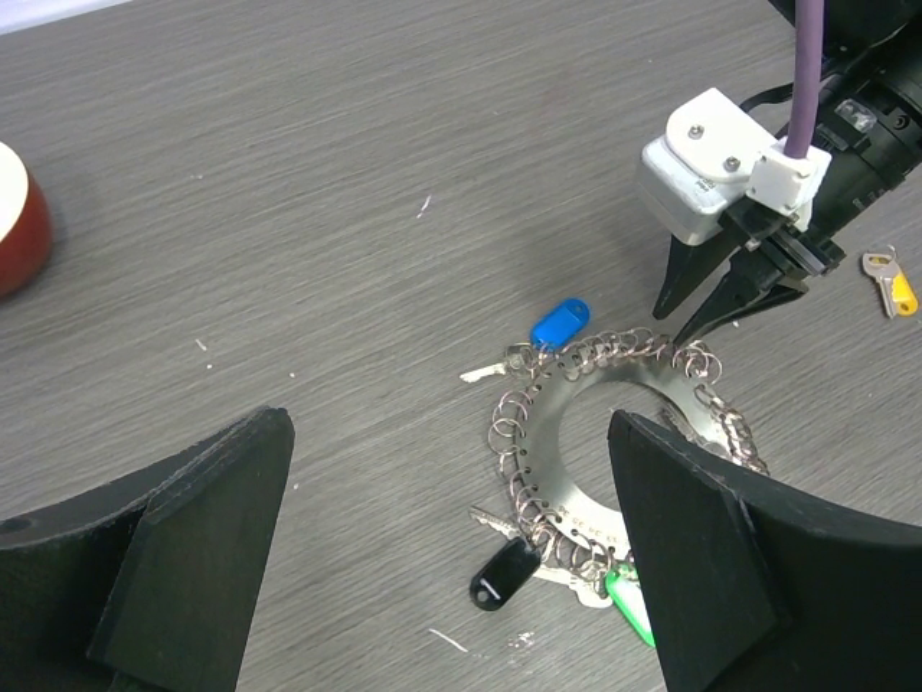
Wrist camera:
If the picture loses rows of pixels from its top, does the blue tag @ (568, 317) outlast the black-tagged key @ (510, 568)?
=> no
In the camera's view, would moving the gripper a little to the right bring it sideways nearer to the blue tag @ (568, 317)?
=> yes
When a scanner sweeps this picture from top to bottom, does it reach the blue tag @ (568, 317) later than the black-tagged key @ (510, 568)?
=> no
